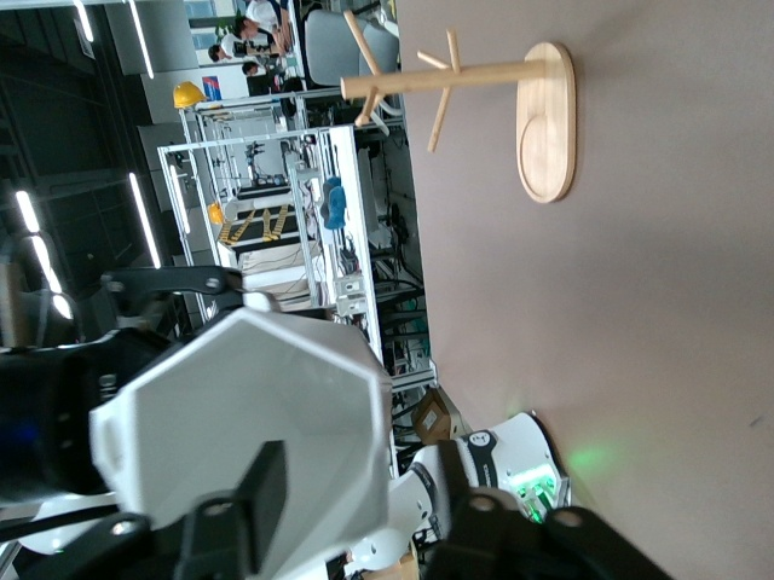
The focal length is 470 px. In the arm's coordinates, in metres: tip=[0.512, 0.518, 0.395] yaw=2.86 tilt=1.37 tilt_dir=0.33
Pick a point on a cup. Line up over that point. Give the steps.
Cup: pixel (248, 424)
Spot straight below the gripper: right of the image
Error right in the image: about -0.031 m
Error up in the image: about -0.006 m
Image right, in the arm's axes = (cos(yaw), sin(yaw)) = (cos(2.86), sin(2.86)) = (-0.961, 0.278)
Image up, in the arm's axes = (-sin(yaw), cos(yaw)) = (-0.278, -0.961)
Move = error right * image right + error up * image up = -0.031 * (-0.961, 0.278) + (-0.006) * (-0.278, -0.961) = (0.031, -0.003) m
New position = tip + move = (0.512, 0.518) + (0.031, -0.003) = (0.543, 0.515) m
Distance to move = sqrt(0.031^2 + (-0.003)^2) = 0.031 m
Lined up before moving (within 0.02 m)? 0.031 >= 0.02, so no
